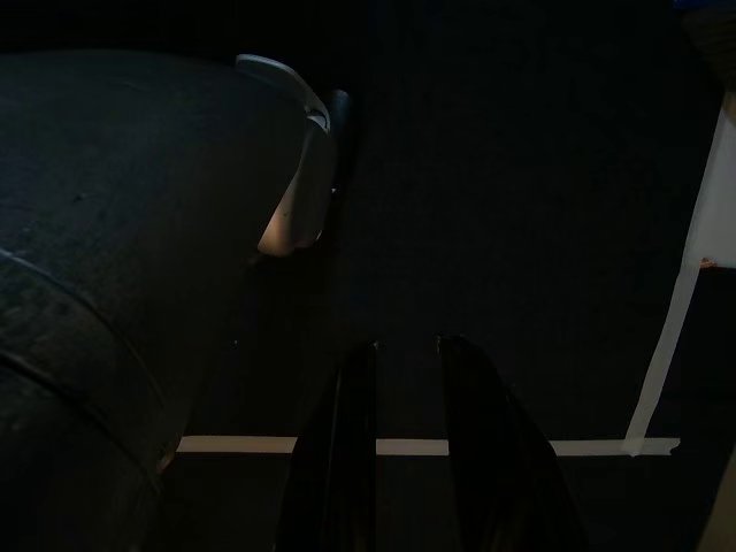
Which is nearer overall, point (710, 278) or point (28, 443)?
point (28, 443)

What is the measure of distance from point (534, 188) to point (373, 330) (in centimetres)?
29.1

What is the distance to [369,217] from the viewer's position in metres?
0.60

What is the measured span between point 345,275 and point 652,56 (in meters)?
0.46

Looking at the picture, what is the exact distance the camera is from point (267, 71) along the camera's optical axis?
22.0cm

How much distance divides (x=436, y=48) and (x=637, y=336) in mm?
503

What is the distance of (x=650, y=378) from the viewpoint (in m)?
0.73

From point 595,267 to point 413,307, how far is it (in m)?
0.26

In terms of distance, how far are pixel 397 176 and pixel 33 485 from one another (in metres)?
0.55

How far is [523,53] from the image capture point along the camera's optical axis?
541mm

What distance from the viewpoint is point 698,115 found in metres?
0.58

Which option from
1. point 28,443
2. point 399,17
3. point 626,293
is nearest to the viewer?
point 28,443

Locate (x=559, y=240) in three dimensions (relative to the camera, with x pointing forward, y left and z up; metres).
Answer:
(0.629, -0.262, 0.036)

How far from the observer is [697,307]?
68.2cm

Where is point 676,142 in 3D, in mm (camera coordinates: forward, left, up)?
(587, -397, 161)

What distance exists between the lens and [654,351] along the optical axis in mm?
693

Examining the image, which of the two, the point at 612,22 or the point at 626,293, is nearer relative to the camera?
the point at 612,22

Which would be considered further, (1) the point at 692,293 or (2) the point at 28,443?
(1) the point at 692,293

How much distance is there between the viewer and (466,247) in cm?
62.3

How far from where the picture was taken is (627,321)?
67.1cm

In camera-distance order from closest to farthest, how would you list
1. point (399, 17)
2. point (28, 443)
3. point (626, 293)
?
point (28, 443)
point (399, 17)
point (626, 293)

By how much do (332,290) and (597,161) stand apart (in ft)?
1.27

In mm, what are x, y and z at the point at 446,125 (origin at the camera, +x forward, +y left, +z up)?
(567, -97, 175)
